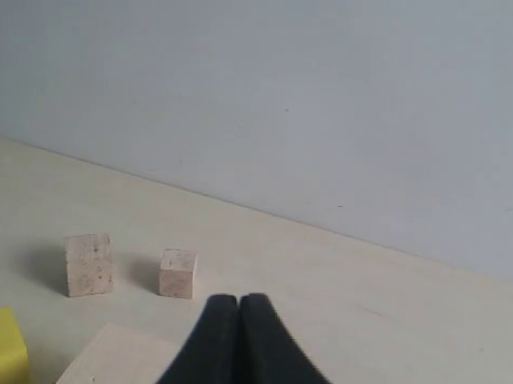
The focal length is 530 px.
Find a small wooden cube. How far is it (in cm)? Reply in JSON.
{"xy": [89, 255], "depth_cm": 59.6}
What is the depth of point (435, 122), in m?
0.644
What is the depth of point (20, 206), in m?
0.764
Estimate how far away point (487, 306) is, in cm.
64.6
